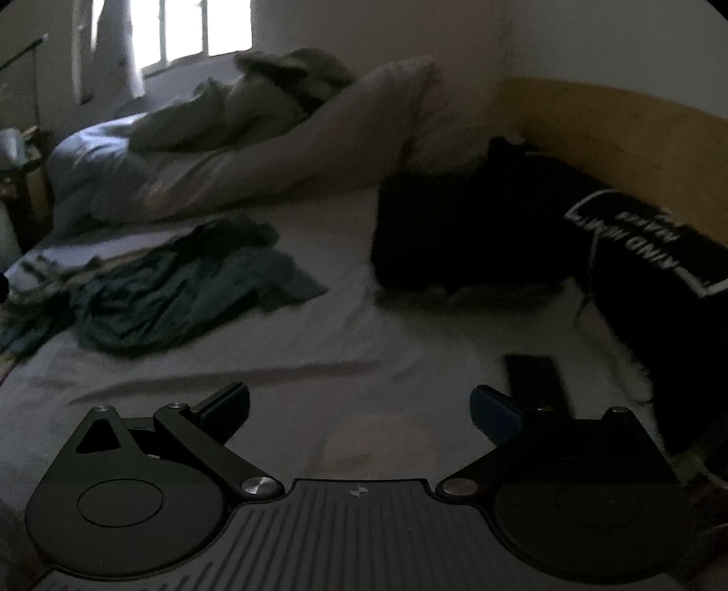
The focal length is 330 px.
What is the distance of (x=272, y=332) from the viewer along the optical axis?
16.84 inches

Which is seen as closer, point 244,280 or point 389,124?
point 244,280

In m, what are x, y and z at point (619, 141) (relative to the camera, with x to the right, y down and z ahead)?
(0.729, -0.451, 0.663)

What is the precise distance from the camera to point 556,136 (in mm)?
929

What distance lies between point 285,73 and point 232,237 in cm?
50.3

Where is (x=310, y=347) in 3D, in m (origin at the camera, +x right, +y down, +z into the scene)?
(-0.056, 0.053, 0.405)

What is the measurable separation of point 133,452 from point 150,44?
1781mm

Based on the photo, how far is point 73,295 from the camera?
439 millimetres

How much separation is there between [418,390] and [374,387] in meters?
0.047

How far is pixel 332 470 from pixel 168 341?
0.908 feet

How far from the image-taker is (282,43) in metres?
1.077

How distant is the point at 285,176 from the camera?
80.0 cm

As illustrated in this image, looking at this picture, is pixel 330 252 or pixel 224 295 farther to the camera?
pixel 330 252

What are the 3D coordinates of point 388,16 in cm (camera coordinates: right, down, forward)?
(12.6, -117.3, 102.9)

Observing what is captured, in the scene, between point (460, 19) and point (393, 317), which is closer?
point (393, 317)

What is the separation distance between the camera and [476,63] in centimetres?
114.8

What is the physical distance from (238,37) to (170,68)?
335 millimetres

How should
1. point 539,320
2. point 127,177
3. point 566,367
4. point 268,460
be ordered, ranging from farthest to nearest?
1. point 127,177
2. point 539,320
3. point 566,367
4. point 268,460

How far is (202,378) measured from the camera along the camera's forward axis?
358mm

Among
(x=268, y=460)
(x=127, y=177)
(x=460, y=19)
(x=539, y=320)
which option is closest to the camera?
(x=268, y=460)

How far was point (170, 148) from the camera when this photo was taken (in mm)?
799

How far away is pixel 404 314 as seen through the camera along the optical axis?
45.2 cm

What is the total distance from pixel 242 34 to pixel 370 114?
0.940 m
